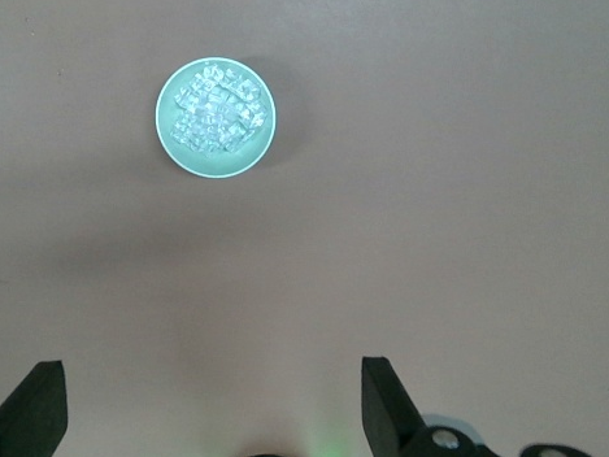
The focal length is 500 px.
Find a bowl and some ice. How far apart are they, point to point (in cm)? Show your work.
Bowl: pixel (170, 139), depth ≈ 58.3 cm
Ice: pixel (214, 113), depth ≈ 58.4 cm
Gap in the image plane ≈ 5.9 cm
Depth gap = 58.4 − 58.3 = 0.1 cm
Straight-line distance = √(gap in the image plane² + depth gap²) = √(5.9² + 0.1²) = 5.9 cm
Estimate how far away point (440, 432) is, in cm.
10.6
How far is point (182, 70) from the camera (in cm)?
55.0
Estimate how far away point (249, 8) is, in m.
0.58
